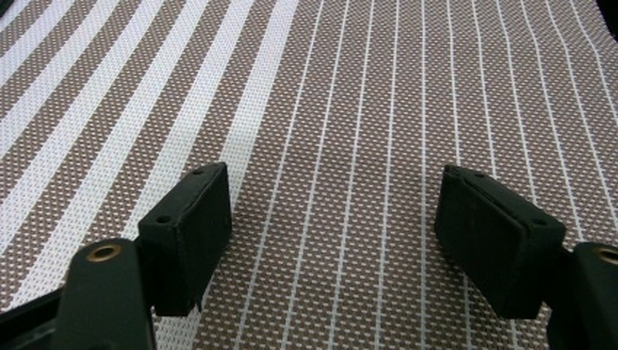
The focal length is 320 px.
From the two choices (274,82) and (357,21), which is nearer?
(274,82)

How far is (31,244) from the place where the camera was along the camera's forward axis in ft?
0.33

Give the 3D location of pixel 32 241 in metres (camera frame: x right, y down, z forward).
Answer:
(-0.089, 0.022, 0.102)

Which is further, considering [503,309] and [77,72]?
[77,72]

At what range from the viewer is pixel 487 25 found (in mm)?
154

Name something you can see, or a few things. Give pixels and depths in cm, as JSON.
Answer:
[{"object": "placemat", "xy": [350, 88], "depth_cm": 13.4}]

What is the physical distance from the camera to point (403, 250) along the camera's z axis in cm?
10.0

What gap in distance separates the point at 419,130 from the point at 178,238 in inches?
3.80

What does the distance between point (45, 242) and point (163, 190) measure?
1.54 inches

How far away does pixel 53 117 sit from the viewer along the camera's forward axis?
4.98 inches

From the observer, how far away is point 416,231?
10.4 centimetres

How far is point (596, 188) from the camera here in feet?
0.36

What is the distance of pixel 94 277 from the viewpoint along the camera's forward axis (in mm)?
53

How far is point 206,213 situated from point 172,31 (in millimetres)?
118

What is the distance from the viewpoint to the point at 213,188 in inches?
3.09

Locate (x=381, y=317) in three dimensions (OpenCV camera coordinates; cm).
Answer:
(2.1, 4.1, 9.1)

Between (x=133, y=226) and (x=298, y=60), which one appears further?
(x=298, y=60)

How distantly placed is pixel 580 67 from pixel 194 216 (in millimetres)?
173
